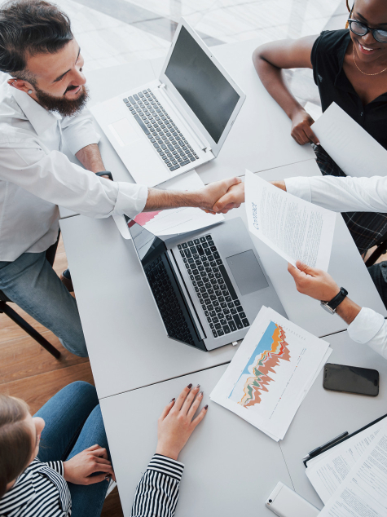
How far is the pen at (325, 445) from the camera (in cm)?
127.4
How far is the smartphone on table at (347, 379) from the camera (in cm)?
136.3
